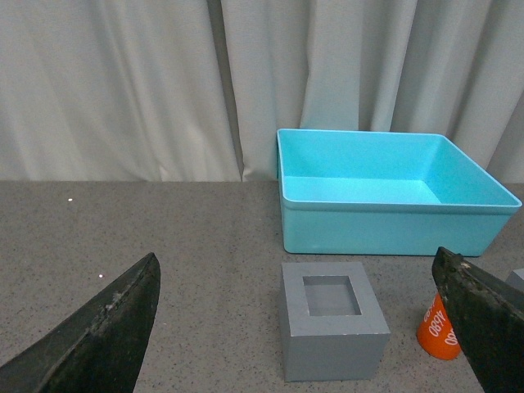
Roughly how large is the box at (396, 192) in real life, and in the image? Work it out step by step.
Actual span ≈ 32.3 cm
Edge pixels: (280, 191), (511, 194)
Span in pixels = √((511 − 280)² + (194 − 191)²) = 231 px
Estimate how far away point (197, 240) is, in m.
0.502
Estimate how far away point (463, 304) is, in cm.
8.6
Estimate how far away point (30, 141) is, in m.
0.595
